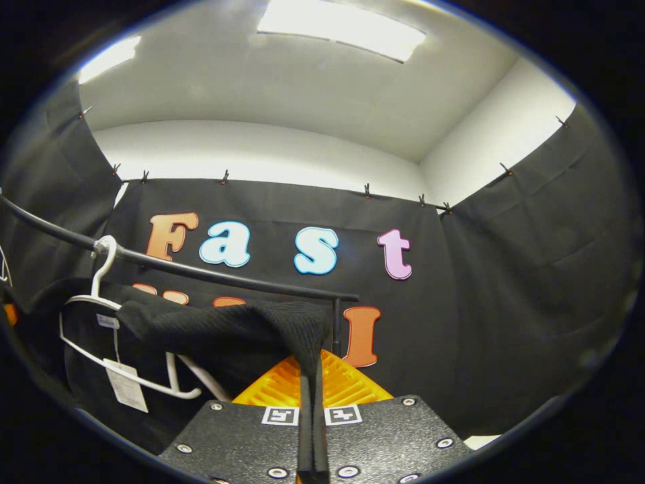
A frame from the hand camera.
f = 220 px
- Tell me if the spot at pixel (x=187, y=272) is farther away than the spot at pixel (x=464, y=215). (Y/N)
- N.
- Is the spot at pixel (x=148, y=157) located more distant from the camera compared to the spot at pixel (x=339, y=341)? (Y/N)
- Y.
- Estimate depth: the spot at pixel (x=429, y=101).
- About 145.2 cm.
- Looking at this photo, what's the depth of the spot at pixel (x=168, y=208)?
- 95.2 cm from the camera.
- Judge whether the spot at pixel (x=291, y=182) lies more than 86 cm away from the camera. (Y/N)
- Y.
